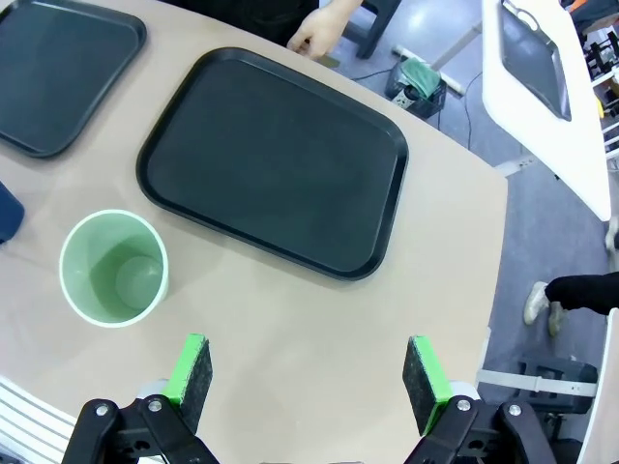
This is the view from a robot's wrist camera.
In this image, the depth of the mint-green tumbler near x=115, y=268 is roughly 35.2cm.
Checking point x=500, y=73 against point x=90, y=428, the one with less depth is point x=90, y=428.
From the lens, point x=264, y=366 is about 40.9cm away.
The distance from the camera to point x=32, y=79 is 35.8cm.
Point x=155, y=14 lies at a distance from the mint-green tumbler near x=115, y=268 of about 40.8cm.
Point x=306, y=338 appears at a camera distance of 43.1cm.
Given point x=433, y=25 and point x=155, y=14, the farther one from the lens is point x=433, y=25.
